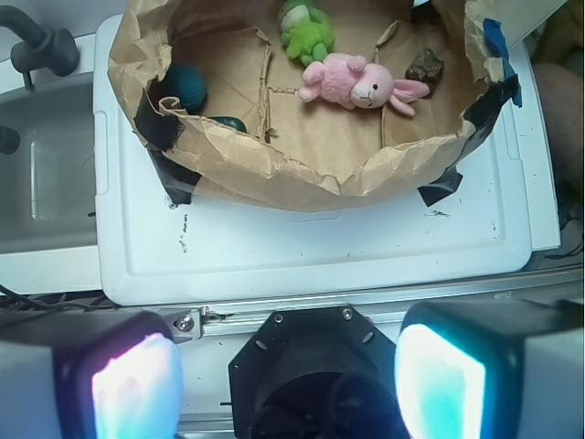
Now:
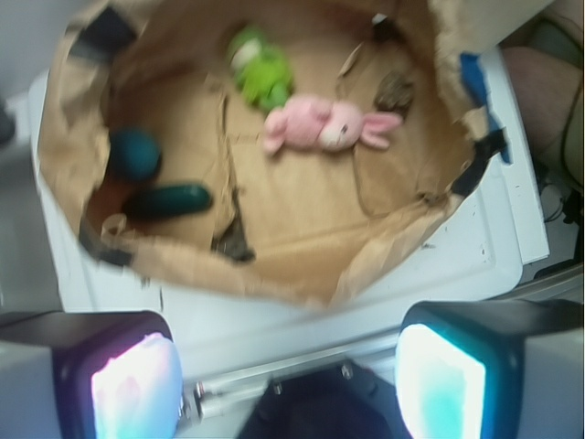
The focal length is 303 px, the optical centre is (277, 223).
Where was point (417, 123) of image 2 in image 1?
[443, 99]
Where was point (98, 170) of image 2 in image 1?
[160, 70]
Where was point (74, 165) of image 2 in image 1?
[141, 64]
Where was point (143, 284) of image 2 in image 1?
[171, 208]
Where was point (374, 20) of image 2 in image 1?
[413, 4]
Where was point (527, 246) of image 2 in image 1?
[539, 233]
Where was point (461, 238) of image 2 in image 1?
[473, 210]
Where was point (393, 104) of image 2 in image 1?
[423, 75]
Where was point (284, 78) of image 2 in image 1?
[326, 40]
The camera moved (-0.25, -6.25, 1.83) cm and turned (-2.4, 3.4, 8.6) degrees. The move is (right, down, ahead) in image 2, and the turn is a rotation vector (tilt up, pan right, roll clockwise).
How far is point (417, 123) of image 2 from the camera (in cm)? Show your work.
Match in image 1: (443, 99)
Lens distortion: too large to triangulate
Depth: about 26.0 cm
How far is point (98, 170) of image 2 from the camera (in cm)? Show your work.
Match in image 1: (160, 70)
Lens distortion: too large to triangulate
Depth: about 15.6 cm
